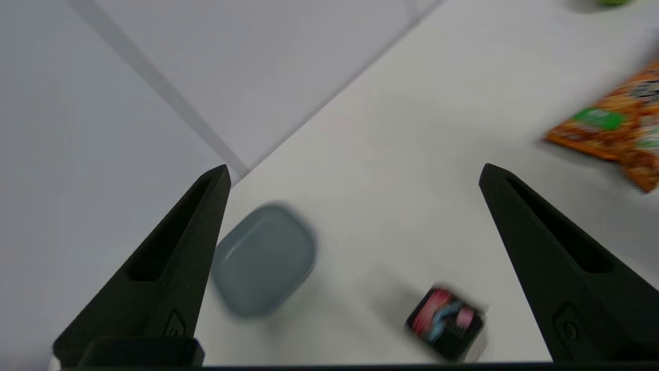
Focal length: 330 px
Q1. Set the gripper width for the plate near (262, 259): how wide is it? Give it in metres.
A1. 0.141 metres

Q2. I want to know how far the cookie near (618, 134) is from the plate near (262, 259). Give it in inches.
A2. 16.2 inches

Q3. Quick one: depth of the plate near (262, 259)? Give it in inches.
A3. 16.7 inches

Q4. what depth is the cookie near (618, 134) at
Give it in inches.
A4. 12.7 inches

